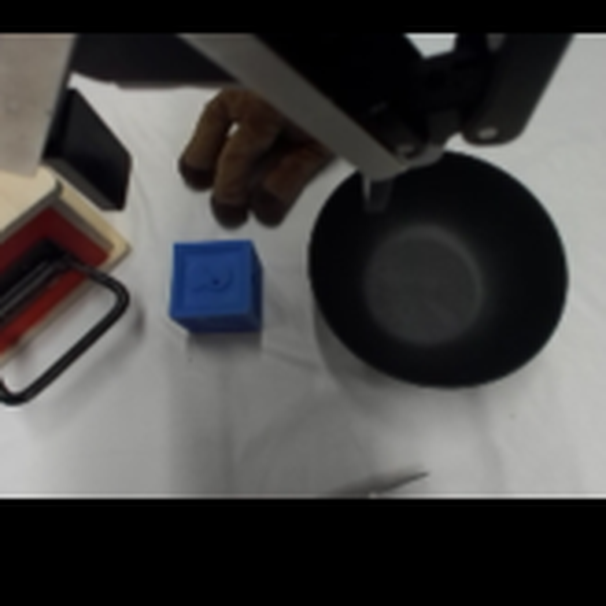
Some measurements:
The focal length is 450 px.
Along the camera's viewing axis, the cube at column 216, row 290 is 31.1 cm out.
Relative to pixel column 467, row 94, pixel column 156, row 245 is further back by 28.3 cm.
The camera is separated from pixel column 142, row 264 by 37.1 cm.
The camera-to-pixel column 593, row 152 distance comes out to 37.4 cm.
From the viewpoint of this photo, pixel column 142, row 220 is 38.2 cm away.
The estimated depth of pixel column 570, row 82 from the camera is 39.4 cm.
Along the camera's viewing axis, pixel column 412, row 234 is 36.0 cm out.
